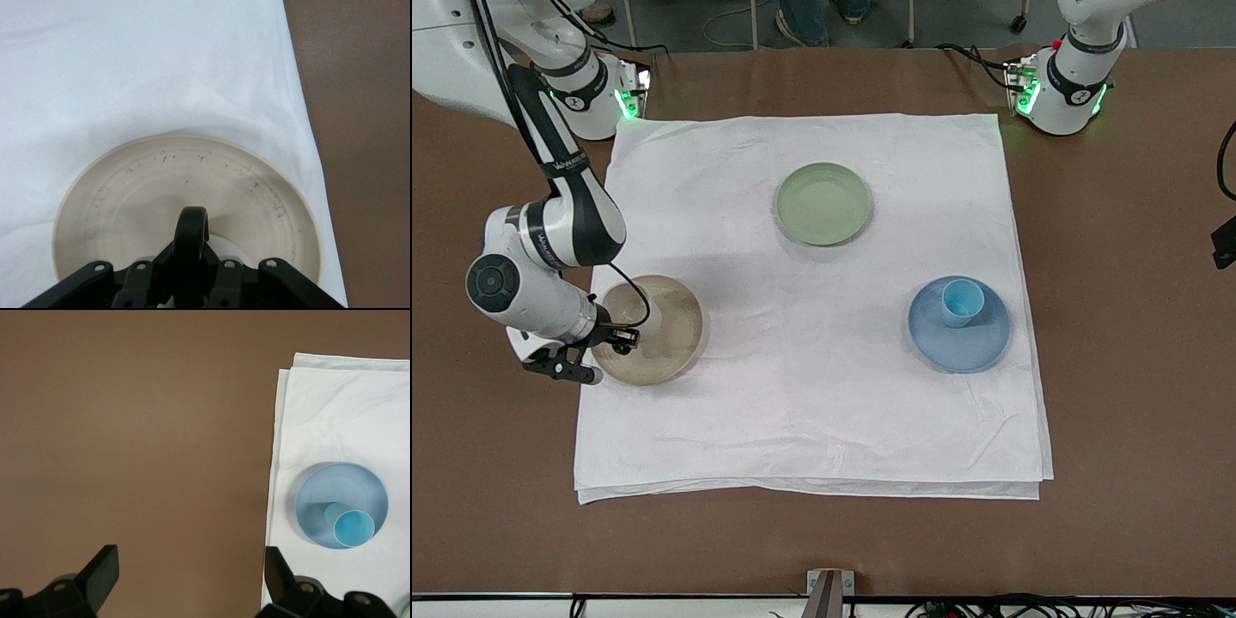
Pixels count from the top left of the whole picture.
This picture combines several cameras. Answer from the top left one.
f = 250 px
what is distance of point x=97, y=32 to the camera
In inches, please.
8 in

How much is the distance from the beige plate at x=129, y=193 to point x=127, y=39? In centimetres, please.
13 cm

